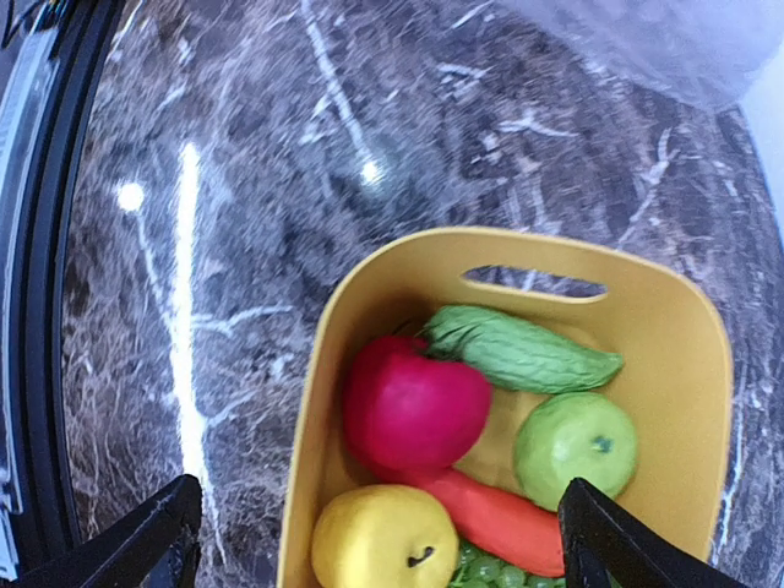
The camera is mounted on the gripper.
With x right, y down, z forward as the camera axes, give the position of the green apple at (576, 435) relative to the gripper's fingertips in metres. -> (0.105, 0.024, 0.108)
